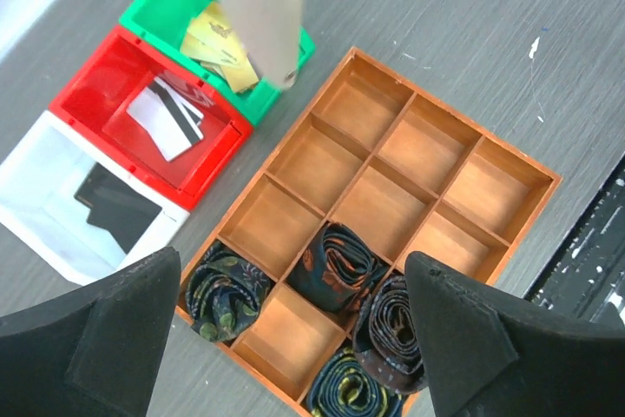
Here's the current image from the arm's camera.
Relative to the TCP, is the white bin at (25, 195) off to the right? no
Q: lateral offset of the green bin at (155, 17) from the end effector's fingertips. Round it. 16 cm left
